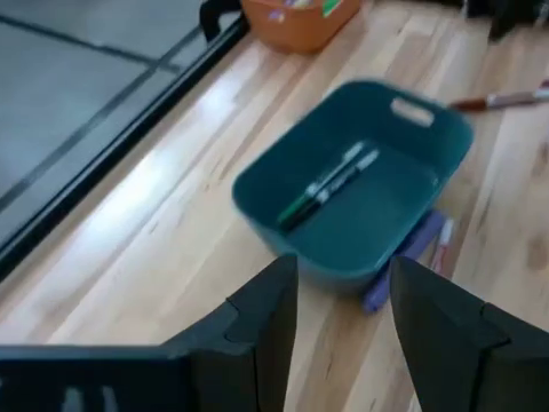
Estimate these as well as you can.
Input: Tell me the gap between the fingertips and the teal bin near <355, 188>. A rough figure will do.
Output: My estimate: 12 inches.
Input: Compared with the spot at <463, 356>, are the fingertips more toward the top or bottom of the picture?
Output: The fingertips are nearer the top of the picture than the spot at <463, 356>.
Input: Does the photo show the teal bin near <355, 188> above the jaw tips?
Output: Yes.
